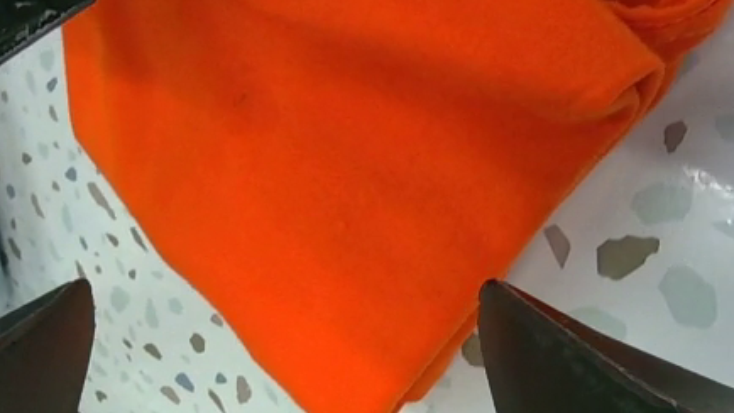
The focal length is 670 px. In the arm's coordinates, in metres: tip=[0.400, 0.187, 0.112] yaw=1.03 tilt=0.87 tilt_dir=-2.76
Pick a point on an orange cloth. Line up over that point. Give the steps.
Orange cloth: at (376, 26)
Where the gripper would land: (453, 204)
Gap right in the picture ≈ -0.015 m
Gap up in the picture ≈ 0.052 m
Picture right, in the arm's axes = (cos(yaw), sin(yaw)) = (cos(1.03), sin(1.03)) = (0.515, 0.857)
Picture up, in the arm's axes = (-sin(yaw), cos(yaw)) = (-0.857, 0.515)
Move = gap right × picture right + gap up × picture up = -0.015 × (0.515, 0.857) + 0.052 × (-0.857, 0.515) = (-0.052, 0.014) m
Target = tip + move = (0.400, 0.187) + (-0.052, 0.014) = (0.348, 0.201) m
Distance to move = √((-0.052)² + 0.014²) = 0.054 m
Lined up before the move (within 0.02 m)? 0.054 ≥ 0.02, so no
